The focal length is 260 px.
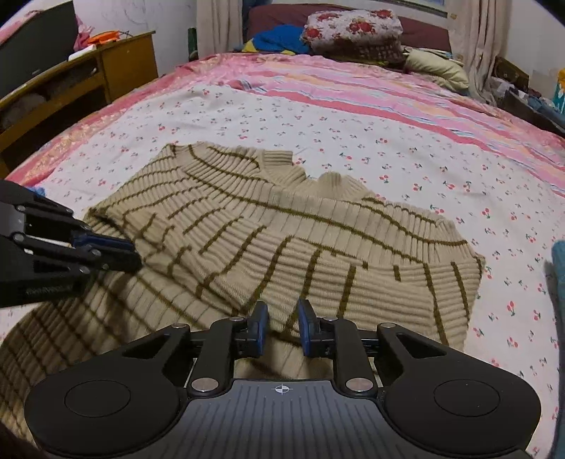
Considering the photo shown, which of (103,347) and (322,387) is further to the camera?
(103,347)

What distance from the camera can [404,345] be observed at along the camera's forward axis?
75mm

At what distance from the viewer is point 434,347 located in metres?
0.066

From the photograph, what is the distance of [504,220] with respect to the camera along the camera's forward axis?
0.272 meters

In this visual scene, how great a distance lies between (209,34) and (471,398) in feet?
8.097

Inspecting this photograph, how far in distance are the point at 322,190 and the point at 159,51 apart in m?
2.283

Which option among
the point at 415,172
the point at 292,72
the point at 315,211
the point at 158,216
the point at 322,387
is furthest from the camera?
the point at 292,72

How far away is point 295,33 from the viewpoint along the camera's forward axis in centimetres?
139.7

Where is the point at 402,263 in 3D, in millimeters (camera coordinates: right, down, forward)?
(103, 17, 213)

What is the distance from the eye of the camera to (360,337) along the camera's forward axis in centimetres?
8.5

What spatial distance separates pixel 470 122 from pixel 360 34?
1063 mm

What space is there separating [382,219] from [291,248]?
102 millimetres

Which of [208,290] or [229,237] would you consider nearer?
[208,290]

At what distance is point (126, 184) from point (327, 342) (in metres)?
0.278

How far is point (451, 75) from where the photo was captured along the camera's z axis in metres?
1.016

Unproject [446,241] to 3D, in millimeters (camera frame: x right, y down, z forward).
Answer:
(162, -2, 226)

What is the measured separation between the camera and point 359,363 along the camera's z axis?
0.064 meters

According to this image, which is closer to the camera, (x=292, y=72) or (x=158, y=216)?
(x=158, y=216)

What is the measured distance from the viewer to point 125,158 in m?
0.353

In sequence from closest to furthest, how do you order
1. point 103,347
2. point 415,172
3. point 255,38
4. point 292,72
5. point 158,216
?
1. point 103,347
2. point 158,216
3. point 415,172
4. point 292,72
5. point 255,38

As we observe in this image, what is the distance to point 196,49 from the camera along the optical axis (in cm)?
182.3

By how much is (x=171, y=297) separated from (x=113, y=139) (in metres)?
0.440

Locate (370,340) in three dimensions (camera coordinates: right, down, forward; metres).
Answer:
(0.030, 0.034, 0.083)
